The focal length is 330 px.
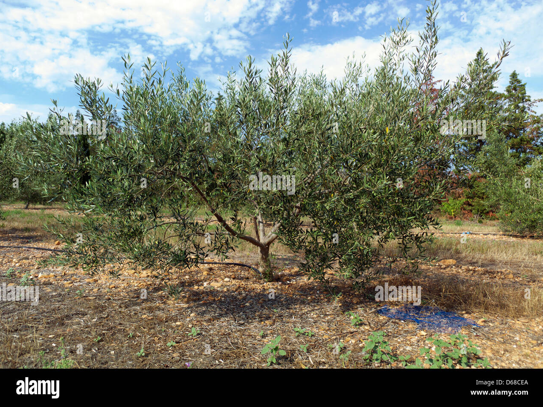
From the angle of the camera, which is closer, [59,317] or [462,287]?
[59,317]

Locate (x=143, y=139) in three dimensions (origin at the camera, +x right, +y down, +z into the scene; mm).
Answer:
(-2021, -1007, 5160)

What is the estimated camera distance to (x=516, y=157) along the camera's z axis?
106ft

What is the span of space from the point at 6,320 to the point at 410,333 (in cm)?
769

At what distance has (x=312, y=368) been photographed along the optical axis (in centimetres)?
487

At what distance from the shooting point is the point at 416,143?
5858mm

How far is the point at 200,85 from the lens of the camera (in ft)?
19.5

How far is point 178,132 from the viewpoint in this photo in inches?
229

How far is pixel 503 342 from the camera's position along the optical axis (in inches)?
227

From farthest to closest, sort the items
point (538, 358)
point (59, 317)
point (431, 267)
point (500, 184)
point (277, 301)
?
point (500, 184)
point (431, 267)
point (277, 301)
point (59, 317)
point (538, 358)

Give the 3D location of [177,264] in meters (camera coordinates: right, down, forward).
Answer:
(-1.78, 1.16, 6.18)

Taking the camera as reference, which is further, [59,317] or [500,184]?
[500,184]

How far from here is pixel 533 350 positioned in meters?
5.46

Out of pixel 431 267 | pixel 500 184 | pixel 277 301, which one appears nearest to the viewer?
pixel 277 301

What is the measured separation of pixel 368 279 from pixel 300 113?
3.83 m

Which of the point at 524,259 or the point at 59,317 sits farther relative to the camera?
the point at 524,259

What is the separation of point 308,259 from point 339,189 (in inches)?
66.1

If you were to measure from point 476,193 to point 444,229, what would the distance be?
11481 mm

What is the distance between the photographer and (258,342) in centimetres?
577

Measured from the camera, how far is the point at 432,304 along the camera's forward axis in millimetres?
7594

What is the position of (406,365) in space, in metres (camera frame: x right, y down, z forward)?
(2.06, 2.47, 5.00)

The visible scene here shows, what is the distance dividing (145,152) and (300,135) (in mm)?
2626

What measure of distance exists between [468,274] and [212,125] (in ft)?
29.9
